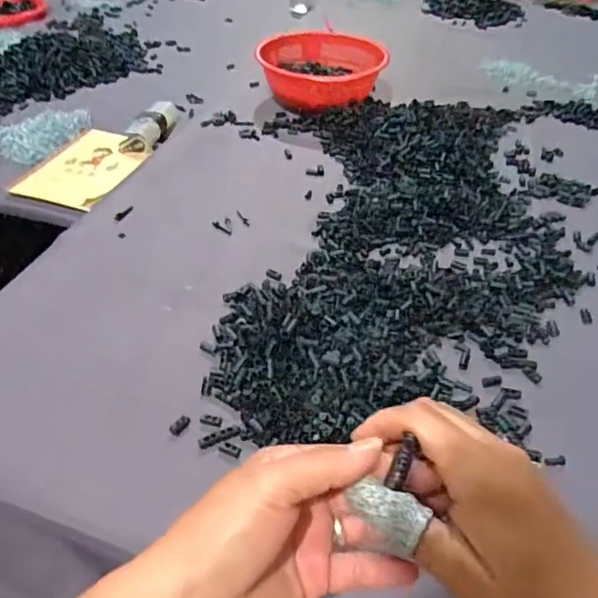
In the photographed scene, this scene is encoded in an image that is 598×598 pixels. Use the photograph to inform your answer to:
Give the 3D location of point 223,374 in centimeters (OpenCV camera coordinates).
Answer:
(-7.3, 7.3, 51.4)

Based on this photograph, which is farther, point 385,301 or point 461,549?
point 385,301

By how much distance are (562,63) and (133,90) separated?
1.126 m

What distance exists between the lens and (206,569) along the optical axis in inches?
8.77

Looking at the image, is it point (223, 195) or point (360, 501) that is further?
point (223, 195)

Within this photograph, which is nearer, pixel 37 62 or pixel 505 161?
pixel 505 161

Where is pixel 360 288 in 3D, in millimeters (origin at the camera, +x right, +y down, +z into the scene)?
(70, -12, 606)

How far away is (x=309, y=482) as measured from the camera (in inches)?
9.47

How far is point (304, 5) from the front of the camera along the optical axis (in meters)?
1.582

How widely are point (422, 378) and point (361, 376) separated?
63 millimetres

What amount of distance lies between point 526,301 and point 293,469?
46.0cm

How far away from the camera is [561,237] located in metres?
0.727

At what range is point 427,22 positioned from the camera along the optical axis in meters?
1.517

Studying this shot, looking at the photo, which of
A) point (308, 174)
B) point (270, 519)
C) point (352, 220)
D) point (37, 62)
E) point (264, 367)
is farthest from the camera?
point (37, 62)

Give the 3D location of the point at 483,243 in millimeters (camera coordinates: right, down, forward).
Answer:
(246, -75, 714)

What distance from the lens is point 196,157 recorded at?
859 millimetres

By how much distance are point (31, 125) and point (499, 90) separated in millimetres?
920

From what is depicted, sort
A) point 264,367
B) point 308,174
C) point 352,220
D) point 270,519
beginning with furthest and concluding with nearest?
point 308,174 > point 352,220 > point 264,367 > point 270,519

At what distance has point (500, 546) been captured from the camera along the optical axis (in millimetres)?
230

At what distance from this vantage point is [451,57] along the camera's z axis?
1540 millimetres

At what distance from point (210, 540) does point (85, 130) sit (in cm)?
89.7

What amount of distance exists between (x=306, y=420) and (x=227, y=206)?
0.390 metres

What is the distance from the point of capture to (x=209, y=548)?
0.740 ft
